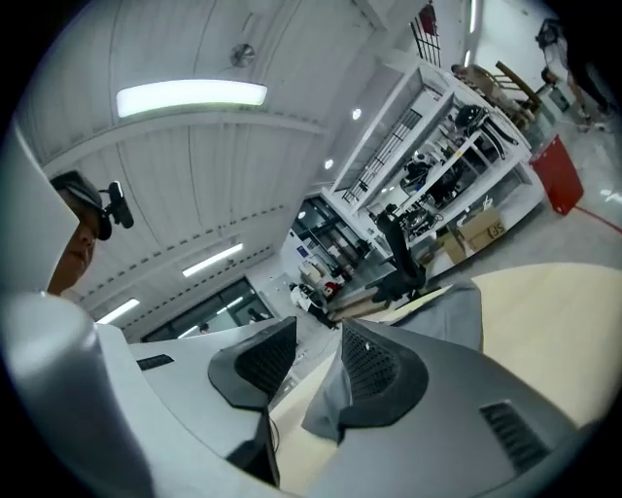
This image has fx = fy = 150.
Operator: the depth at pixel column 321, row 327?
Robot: 3.50 metres
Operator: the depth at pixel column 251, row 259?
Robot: 4.18 metres
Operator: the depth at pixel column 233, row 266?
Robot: 3.84 metres
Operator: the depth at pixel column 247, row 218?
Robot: 2.73 metres
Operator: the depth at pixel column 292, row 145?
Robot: 2.04 metres
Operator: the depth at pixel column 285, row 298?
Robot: 3.64 metres
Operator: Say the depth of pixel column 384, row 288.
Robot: 1.32 metres
